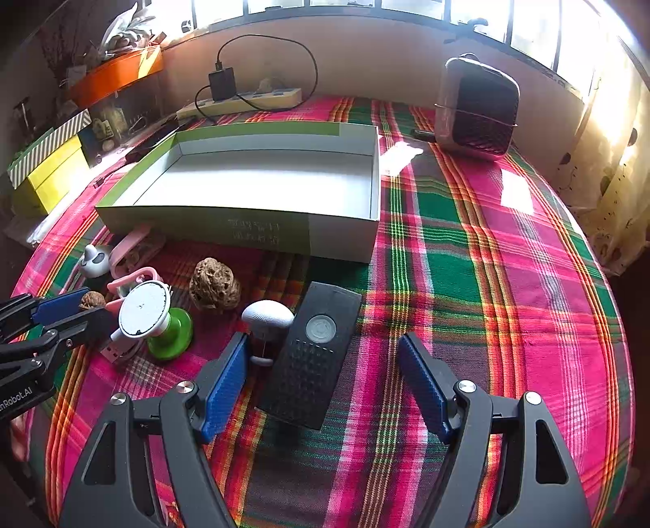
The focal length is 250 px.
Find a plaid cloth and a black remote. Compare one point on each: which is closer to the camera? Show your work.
Plaid cloth: pixel (502, 290), depth ≈ 14.1 cm
Black remote: pixel (303, 378), depth ≈ 9.2 cm
Depths: 9.2 < 14.1
Closer to the camera: black remote
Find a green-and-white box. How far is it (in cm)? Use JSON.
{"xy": [280, 186], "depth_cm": 20.3}
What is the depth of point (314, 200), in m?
0.190
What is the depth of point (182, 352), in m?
0.115
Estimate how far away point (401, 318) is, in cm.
13.0
